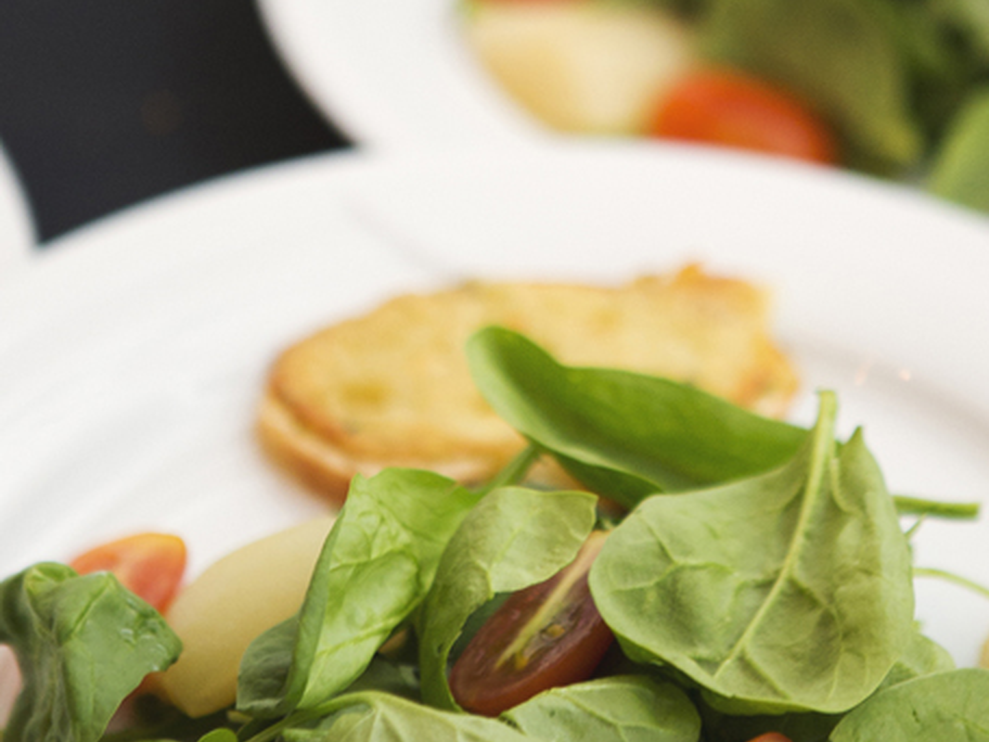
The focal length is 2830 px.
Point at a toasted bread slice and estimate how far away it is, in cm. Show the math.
Position in the image: (441, 400)
Opposite edges: (259, 417), (766, 317)
Span in pixels = √((766 − 259)² + (417 − 317)²) = 517 px
Actual span ≈ 8.2 cm
Depth = focal length × actual span ÷ span in pixels = 2830 × 8.2 ÷ 517 = 44.9 cm
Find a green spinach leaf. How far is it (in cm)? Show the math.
Position in the image: (625, 419)
Opposite edges: (473, 372), (773, 467)
Span in pixels = √((773 − 473)² + (467 − 372)²) = 315 px
Actual span ≈ 4.5 cm
Depth = focal length × actual span ÷ span in pixels = 2830 × 4.5 ÷ 315 = 40.4 cm
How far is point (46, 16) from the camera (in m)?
0.567
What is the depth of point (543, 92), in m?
0.561
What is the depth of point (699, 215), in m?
0.483
